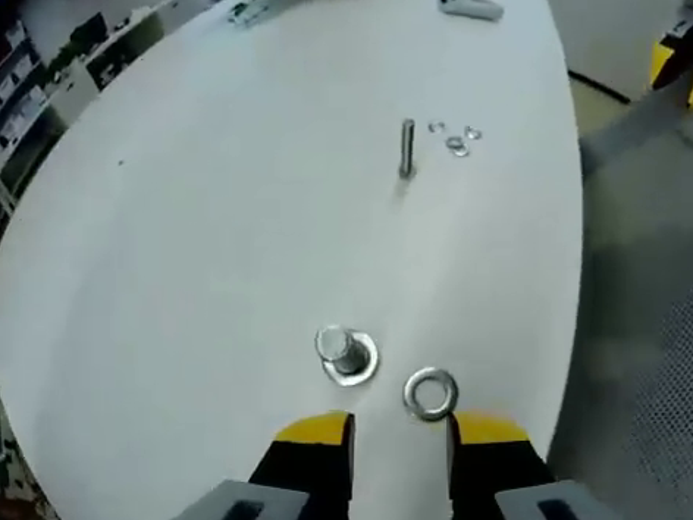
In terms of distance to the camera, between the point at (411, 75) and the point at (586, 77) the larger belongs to the point at (586, 77).
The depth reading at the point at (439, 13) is 0.48m.
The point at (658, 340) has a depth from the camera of 0.13m.
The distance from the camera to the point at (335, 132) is 0.31m.
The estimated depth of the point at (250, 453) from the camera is 0.19m.
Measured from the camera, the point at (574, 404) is 0.17m away.
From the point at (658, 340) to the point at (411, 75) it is 0.40m.
